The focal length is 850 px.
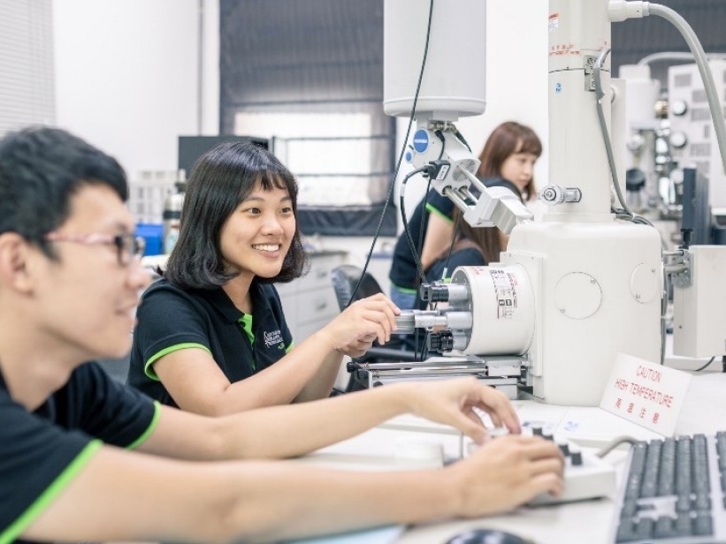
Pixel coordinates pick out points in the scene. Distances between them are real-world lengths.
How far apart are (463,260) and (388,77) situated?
3.43ft

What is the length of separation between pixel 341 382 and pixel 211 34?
2.44 meters

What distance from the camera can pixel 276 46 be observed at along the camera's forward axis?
180 inches

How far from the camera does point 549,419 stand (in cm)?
137

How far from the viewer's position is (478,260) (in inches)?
100

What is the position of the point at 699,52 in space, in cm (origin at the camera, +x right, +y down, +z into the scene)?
(61, -40, 155)

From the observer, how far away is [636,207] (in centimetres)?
285

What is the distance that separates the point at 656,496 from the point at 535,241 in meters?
0.72

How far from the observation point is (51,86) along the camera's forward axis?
3.60 meters

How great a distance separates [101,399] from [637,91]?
248cm

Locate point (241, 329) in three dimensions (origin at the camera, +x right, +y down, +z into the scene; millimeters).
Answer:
(-224, 107, 1567)

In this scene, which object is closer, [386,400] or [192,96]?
[386,400]

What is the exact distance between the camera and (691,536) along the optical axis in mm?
774

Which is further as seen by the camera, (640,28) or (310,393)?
(640,28)

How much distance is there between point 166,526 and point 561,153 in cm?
110

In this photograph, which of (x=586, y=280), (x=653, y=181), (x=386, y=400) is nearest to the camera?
(x=386, y=400)

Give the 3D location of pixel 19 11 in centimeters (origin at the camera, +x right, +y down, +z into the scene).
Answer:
(-137, -104, 337)

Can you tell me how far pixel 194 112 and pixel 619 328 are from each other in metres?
3.64

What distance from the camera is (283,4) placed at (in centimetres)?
457

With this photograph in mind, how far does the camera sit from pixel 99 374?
1.03 meters

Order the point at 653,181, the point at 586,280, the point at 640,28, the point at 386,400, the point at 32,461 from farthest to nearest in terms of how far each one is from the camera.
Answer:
1. the point at 640,28
2. the point at 653,181
3. the point at 586,280
4. the point at 386,400
5. the point at 32,461

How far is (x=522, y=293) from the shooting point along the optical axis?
1.50 m

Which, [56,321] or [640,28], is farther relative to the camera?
[640,28]
